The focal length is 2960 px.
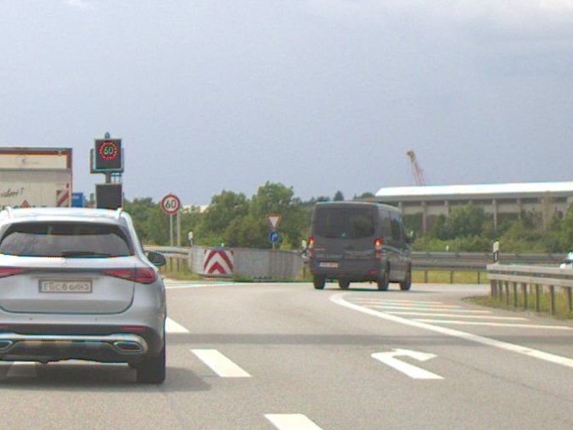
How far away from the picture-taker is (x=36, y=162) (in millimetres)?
63193

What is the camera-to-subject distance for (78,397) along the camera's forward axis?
25271mm

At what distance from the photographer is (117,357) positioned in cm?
2557

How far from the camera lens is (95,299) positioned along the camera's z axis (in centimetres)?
2557

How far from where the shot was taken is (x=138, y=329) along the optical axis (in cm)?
2555
